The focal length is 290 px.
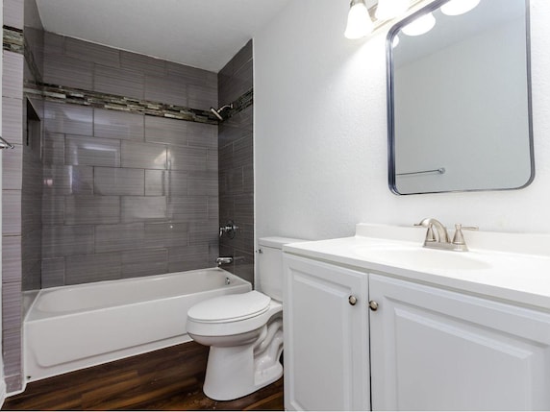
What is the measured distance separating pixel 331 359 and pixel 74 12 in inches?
111

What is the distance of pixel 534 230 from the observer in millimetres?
936

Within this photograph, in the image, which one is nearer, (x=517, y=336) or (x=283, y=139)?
(x=517, y=336)

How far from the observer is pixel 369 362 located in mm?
883

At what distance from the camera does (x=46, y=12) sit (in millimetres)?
2147

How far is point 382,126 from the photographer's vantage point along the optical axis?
4.62 feet

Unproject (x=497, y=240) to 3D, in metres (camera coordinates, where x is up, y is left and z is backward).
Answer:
(-0.12, -0.77, -0.99)

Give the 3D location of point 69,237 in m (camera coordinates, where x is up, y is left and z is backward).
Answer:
(-0.27, 1.72, -2.45)

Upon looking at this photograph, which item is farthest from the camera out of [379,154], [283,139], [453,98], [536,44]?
[283,139]

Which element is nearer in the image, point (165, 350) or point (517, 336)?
point (517, 336)

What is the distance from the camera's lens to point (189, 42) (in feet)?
8.34

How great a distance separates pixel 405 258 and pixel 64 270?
261 cm

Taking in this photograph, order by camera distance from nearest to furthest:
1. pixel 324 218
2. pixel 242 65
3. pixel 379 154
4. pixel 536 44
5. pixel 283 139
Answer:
pixel 536 44 → pixel 379 154 → pixel 324 218 → pixel 283 139 → pixel 242 65

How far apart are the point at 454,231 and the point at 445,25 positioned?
2.79ft

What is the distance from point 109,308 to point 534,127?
238 cm

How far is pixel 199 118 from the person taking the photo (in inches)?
119

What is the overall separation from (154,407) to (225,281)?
1.39 metres

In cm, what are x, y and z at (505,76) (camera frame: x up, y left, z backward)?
(45, -81, -100)

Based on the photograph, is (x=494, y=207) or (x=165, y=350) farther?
(x=165, y=350)

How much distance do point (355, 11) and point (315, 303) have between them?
1.35m

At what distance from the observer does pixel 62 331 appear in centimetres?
180

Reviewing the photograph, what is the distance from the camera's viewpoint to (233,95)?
284cm

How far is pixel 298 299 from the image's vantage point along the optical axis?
3.84 feet
